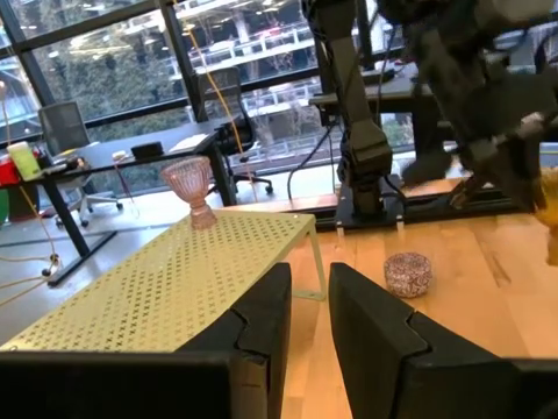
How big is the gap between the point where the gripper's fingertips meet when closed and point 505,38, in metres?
0.333

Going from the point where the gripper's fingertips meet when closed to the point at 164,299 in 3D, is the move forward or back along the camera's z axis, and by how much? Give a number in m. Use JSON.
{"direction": "forward", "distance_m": 0.289}

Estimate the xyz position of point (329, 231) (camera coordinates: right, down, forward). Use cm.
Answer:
(9.7, 4.2, 72.9)

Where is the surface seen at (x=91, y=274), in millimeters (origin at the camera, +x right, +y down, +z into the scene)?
(-1377, 473, 2717)

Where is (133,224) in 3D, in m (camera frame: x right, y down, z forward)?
(-1.333, 0.133, 3.406)

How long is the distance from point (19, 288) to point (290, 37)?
294.1 centimetres

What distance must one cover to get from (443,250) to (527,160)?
10.02 inches

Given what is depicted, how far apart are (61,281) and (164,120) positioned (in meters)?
1.722

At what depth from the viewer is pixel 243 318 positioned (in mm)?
70

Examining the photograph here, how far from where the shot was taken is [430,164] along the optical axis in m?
0.382

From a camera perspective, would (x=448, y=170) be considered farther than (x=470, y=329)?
No

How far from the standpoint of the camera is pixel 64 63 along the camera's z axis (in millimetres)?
3534

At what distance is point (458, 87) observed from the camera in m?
0.368

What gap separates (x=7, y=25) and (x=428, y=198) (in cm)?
427.6

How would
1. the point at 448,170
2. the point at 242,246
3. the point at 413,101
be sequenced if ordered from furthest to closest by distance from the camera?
1. the point at 413,101
2. the point at 242,246
3. the point at 448,170

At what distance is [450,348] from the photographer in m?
0.061

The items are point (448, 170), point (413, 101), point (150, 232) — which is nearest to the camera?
point (448, 170)

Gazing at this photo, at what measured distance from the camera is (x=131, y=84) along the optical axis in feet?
11.577

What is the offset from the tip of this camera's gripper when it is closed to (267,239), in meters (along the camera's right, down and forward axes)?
(-0.022, 0.017, 0.359)

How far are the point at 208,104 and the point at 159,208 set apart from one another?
3.582ft

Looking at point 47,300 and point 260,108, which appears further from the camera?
point 260,108

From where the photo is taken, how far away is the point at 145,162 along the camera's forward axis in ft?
6.744

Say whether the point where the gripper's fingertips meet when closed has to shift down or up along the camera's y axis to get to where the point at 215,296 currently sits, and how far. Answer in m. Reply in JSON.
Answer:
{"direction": "down", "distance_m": 0.069}

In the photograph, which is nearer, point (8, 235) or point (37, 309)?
point (37, 309)

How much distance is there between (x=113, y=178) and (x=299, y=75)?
7.113 ft

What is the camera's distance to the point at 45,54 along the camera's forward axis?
11.537 feet

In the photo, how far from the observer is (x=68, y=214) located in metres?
2.928
